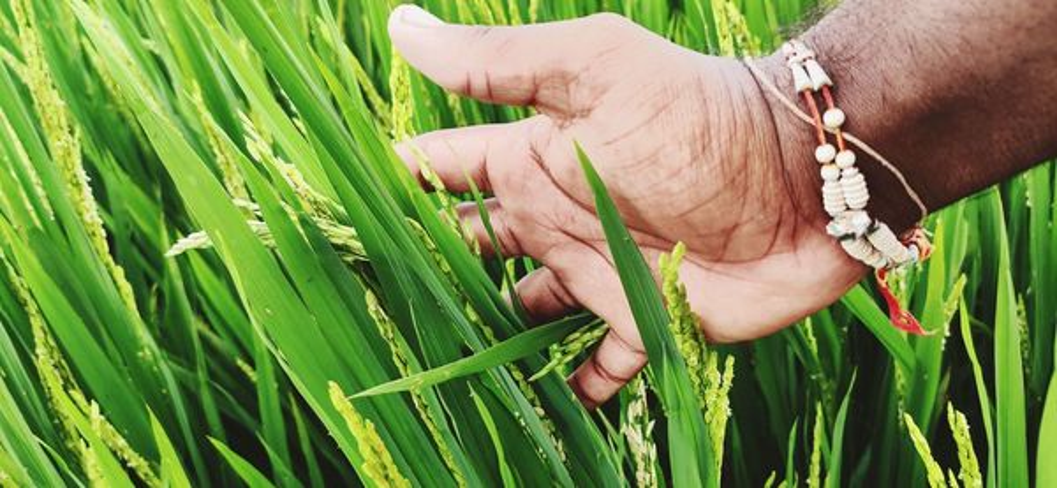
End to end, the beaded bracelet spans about 10 centimeters.
